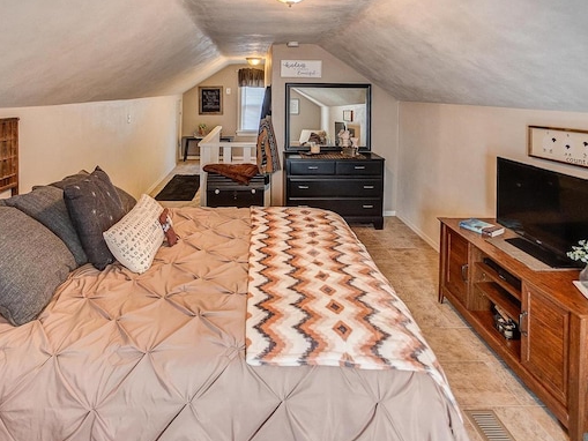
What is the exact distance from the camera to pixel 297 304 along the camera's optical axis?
75.1 inches

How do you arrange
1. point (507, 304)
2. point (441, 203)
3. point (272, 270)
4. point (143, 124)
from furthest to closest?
point (143, 124)
point (441, 203)
point (507, 304)
point (272, 270)

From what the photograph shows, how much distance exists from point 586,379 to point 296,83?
179 inches

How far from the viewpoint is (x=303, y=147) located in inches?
238

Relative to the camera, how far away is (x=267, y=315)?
1.82 metres

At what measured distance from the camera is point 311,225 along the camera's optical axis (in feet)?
10.3

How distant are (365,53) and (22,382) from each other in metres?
4.05

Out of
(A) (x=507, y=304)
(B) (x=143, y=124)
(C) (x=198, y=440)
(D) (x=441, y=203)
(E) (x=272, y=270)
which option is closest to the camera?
(C) (x=198, y=440)

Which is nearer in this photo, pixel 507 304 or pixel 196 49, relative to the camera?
pixel 507 304

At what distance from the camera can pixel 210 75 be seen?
9.90 m

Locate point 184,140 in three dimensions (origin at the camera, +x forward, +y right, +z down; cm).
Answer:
(1085, -230, -168)

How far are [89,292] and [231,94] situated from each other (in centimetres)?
924

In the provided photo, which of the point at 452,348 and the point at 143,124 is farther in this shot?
the point at 143,124

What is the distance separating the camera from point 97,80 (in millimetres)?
3654

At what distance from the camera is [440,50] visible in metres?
3.30

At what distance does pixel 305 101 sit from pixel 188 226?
337 centimetres

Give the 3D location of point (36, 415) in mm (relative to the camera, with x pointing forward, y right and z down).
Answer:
(1513, -765, 578)

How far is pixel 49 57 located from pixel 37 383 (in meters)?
1.71

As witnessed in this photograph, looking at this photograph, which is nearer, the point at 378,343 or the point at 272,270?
the point at 378,343

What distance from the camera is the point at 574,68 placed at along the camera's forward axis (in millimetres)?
2417

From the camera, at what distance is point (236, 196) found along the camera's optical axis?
552 cm

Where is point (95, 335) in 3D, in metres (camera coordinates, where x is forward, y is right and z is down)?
(1.68, -0.65, 0.38)

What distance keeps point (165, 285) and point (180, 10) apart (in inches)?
84.5
